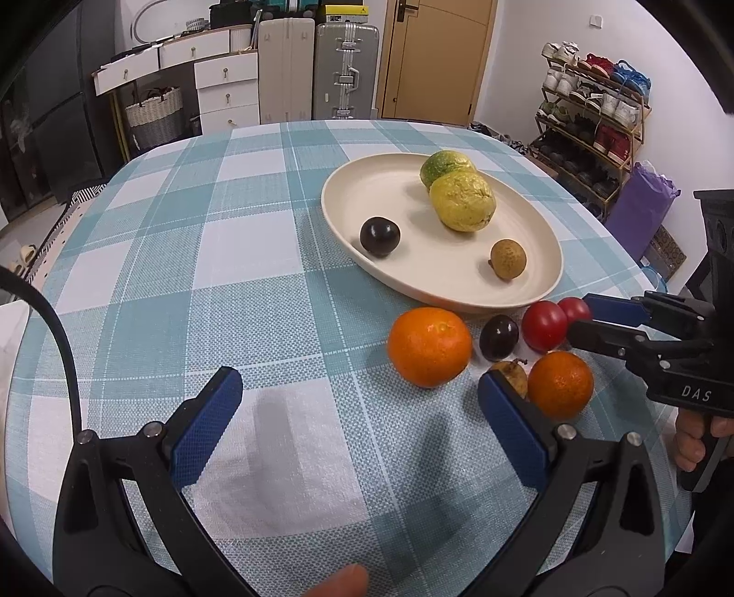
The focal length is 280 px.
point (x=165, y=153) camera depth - 32.0 centimetres
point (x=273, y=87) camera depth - 119.3 centimetres
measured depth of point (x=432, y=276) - 18.4 centimetres
